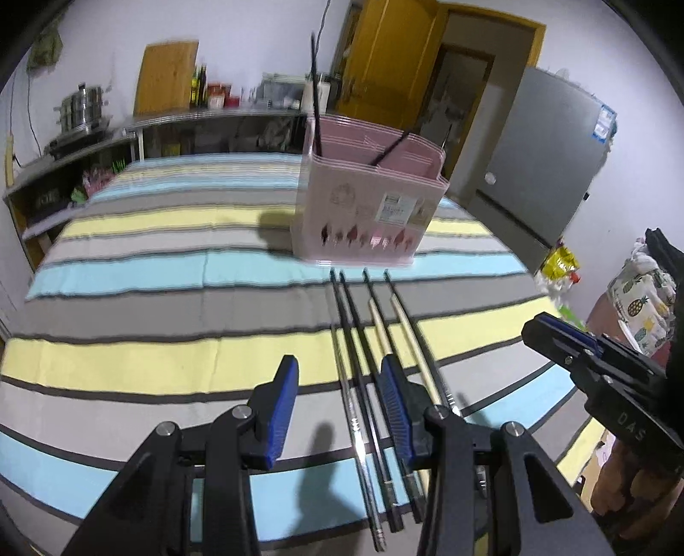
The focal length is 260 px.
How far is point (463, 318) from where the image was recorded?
266 millimetres

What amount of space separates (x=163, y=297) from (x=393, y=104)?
1.974m

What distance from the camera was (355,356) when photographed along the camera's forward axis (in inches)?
8.05

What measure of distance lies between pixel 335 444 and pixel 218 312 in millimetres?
137

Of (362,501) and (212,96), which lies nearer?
(362,501)

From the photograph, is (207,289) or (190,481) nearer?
(190,481)

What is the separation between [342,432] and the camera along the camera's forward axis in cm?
16.0

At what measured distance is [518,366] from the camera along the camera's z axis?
23.2 centimetres

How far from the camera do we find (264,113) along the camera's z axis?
98.5 centimetres

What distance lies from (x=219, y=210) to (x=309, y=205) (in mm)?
149

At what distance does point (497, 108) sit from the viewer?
1918 mm

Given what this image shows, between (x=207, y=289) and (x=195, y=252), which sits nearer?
(x=207, y=289)

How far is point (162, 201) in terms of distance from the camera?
0.970 ft

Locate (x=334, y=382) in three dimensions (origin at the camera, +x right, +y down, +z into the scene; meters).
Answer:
(-0.003, 0.065, 0.185)

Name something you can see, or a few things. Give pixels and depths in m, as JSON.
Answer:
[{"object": "cloth", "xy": [285, 362], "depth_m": 0.112}, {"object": "bench", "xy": [141, 300], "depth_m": 0.188}]

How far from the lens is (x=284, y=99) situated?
3.927 ft

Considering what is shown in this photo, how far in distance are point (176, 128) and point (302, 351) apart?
1.496 m

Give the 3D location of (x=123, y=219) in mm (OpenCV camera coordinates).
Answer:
(-286, -99, 253)
